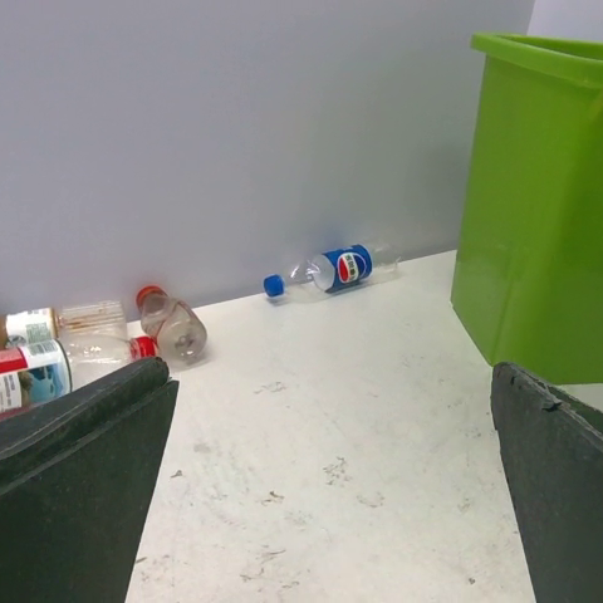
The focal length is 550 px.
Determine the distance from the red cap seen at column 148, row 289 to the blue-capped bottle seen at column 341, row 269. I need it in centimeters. 27.5
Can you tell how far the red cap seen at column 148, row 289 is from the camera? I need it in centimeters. 72.8
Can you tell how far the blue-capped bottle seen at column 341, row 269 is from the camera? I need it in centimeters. 82.0
